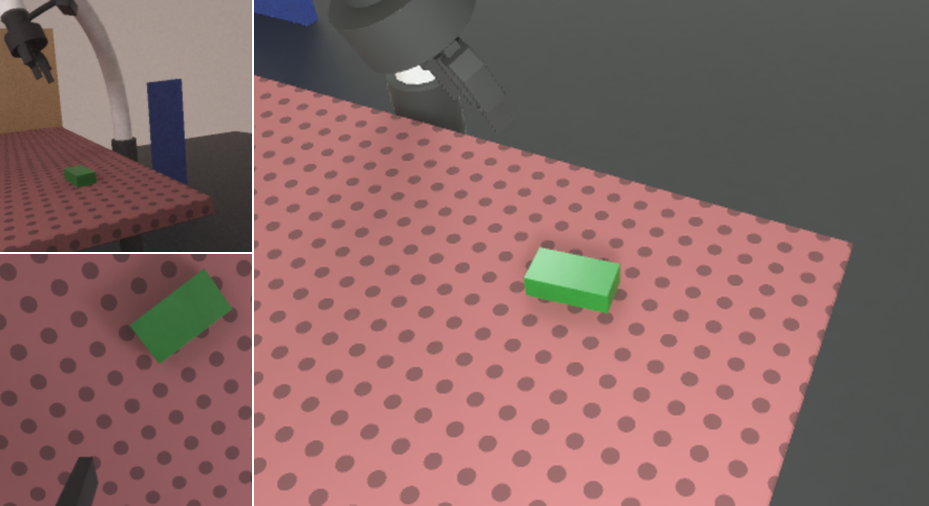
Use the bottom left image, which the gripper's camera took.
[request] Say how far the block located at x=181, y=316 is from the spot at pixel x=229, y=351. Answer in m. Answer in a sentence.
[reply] The direct distance between the block located at x=181, y=316 and the spot at pixel x=229, y=351 works out to 0.06 m.
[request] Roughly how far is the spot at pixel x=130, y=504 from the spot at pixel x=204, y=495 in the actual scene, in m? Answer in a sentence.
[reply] Between the spot at pixel x=130, y=504 and the spot at pixel x=204, y=495, the distance is 0.08 m.
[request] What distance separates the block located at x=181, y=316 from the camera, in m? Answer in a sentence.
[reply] As far as I can tell, the block located at x=181, y=316 is 0.33 m from the camera.
